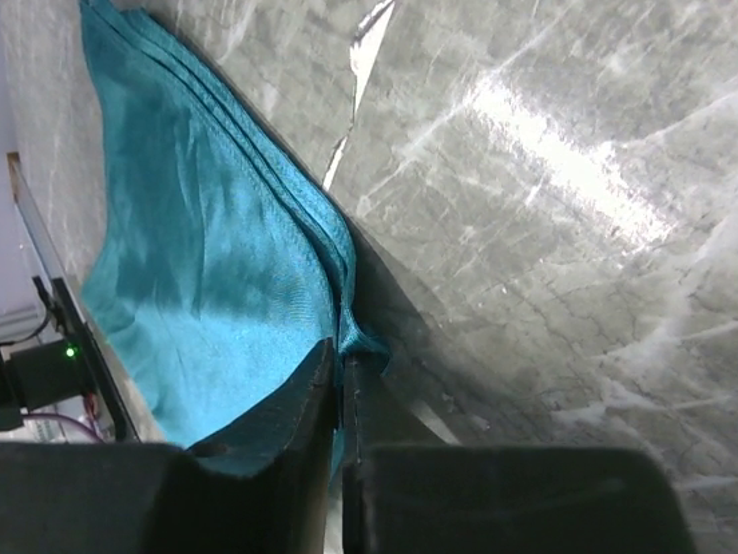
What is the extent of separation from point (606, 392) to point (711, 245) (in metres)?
0.035

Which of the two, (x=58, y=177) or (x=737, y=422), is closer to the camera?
(x=737, y=422)

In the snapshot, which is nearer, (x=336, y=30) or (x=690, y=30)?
(x=690, y=30)

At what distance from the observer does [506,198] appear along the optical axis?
111 millimetres

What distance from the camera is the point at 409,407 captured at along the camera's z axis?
0.152 meters

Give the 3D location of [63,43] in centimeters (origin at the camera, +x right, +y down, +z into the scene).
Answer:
(-20.1, -15.4, 34.2)

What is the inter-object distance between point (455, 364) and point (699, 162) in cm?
7.1

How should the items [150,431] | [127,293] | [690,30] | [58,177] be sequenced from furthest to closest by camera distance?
[58,177], [150,431], [127,293], [690,30]

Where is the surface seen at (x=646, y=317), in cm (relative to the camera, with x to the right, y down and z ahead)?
(4.9, 0.7, 9.4)

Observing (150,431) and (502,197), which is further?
(150,431)

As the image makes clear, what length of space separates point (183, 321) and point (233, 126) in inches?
4.79

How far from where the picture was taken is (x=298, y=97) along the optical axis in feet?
0.517

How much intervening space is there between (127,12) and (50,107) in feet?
0.825

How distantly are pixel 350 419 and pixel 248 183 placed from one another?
11.9 centimetres

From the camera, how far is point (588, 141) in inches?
3.73

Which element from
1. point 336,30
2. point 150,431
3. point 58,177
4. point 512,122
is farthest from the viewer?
point 58,177

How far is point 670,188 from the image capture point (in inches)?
3.39

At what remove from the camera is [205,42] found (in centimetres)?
19.4

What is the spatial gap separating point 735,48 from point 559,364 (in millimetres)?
62

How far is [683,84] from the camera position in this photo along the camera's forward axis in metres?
0.081

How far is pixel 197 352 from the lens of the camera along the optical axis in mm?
270

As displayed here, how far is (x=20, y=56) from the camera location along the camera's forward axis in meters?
0.462

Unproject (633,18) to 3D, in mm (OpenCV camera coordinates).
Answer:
(42, -41, 85)
